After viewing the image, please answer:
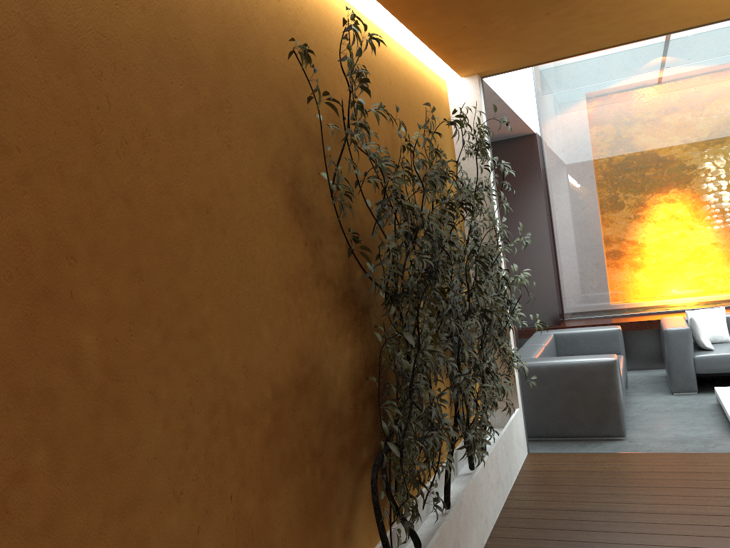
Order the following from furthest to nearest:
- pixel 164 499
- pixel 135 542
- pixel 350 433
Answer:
pixel 350 433, pixel 164 499, pixel 135 542

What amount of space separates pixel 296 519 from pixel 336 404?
1.70 feet

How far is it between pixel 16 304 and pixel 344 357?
158cm

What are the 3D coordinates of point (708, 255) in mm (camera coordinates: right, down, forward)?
(4114, -226, 7577)

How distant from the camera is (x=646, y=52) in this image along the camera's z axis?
7.70m

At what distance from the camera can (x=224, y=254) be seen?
6.64 ft

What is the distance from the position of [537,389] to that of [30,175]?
460 centimetres

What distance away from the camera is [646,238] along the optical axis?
7.83 metres

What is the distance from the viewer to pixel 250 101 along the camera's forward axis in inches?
89.4

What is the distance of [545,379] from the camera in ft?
17.2

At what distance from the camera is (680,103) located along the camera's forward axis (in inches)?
299

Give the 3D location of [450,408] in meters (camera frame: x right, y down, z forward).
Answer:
(0.56, 0.87, 4.10)

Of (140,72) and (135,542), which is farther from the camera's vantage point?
(140,72)

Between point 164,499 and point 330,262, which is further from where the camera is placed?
point 330,262

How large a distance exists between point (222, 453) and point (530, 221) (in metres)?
6.60

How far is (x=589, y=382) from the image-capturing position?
511 cm

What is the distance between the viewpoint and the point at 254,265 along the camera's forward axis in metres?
2.18

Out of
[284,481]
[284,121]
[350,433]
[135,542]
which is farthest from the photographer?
[350,433]

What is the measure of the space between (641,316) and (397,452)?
6.48 m

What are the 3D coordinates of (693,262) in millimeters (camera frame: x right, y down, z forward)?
(3974, -142, 7636)

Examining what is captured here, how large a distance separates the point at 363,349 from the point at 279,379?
750 millimetres

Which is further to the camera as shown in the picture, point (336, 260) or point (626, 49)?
point (626, 49)

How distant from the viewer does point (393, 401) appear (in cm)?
242
